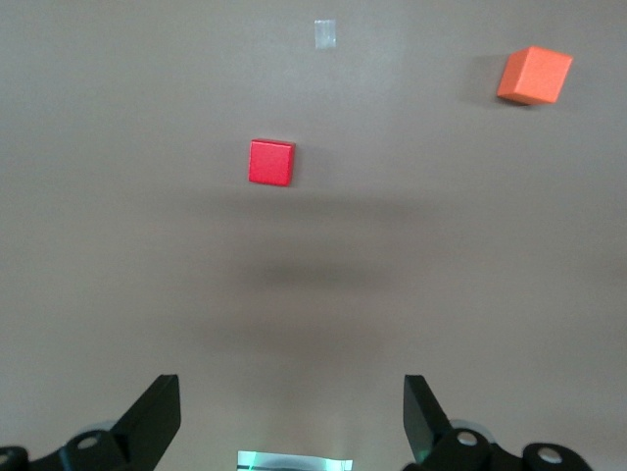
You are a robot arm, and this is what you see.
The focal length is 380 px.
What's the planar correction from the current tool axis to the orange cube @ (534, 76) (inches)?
It's 9.8 in right and 8.6 in up in the gripper's frame.

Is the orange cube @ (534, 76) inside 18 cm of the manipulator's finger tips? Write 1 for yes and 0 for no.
0

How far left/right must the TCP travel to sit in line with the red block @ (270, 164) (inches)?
Approximately 1.7 in left.

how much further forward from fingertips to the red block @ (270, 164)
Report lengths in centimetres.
About 29.6 cm.

